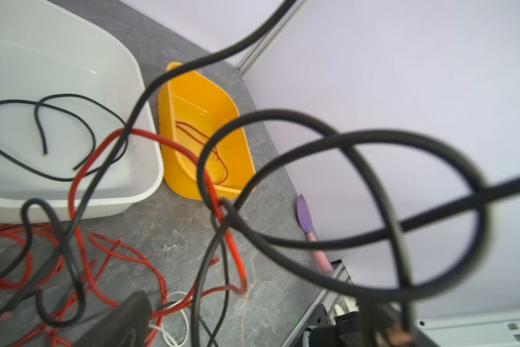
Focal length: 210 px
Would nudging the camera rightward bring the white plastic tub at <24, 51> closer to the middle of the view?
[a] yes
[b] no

b

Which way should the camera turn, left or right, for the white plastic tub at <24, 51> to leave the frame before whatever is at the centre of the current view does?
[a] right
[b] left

a

